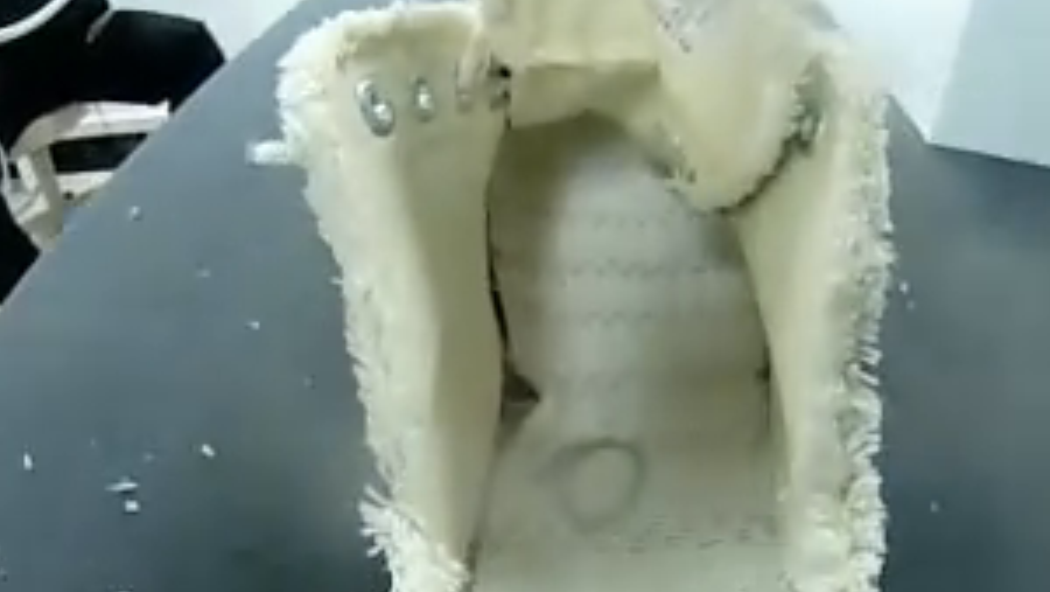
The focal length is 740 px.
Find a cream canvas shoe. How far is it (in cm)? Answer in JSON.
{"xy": [614, 590], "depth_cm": 14.1}
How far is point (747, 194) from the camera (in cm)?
14.4
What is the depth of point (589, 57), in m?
0.159
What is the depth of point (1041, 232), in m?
0.281
